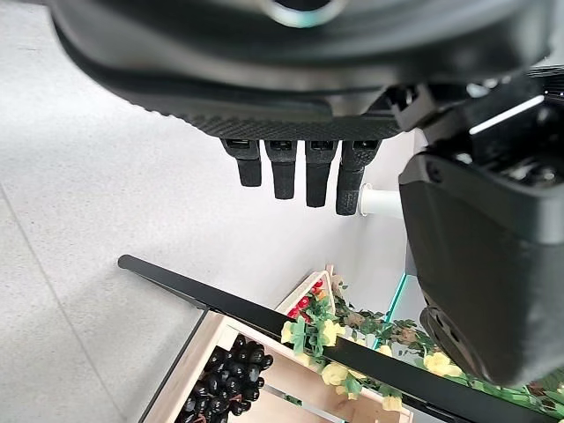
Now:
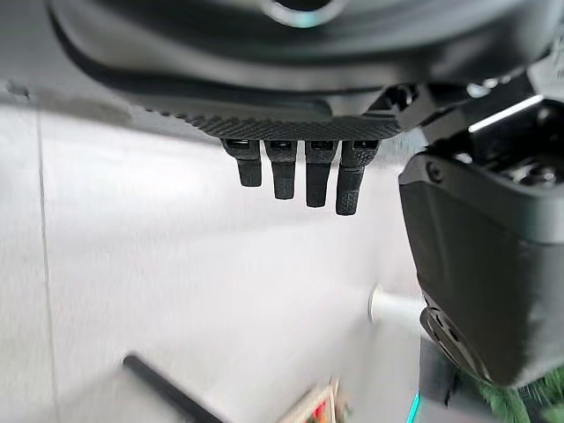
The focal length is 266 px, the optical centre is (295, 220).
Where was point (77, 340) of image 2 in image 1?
[61, 246]
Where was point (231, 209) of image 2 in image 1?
hidden
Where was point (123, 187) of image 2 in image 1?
[52, 73]
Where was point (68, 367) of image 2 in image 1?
[60, 271]
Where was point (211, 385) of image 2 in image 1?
[214, 277]
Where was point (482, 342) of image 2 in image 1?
on the gripper
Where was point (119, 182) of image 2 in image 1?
[45, 67]
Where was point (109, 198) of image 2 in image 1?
[40, 89]
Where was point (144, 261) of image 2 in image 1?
[107, 162]
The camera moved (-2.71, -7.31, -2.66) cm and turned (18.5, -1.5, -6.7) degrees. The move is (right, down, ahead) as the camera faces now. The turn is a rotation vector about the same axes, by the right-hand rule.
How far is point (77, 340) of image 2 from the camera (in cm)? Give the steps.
In image 1: (61, 246)
Lens distortion: small
Without the rotation = (61, 246) rotated by (-18.5, 1.5, 6.7) degrees = (51, 307)
Parallax in y = 307 - 340 = -33 px
Pixels from centre = 307 - 220 = 87 px
Depth = (focal length * move down - pixels from centre * move ahead) / parallax = (266 * (-7.31) - 87 * (-2.66)) / (-33) = (-1944.46 - (-231.42)) / (-33) = -1713.04 / (-33) = 51.9 cm
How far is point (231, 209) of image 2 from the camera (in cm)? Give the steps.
In image 1: hidden, so can't triangulate
Estimated depth ≈ 81.8 cm
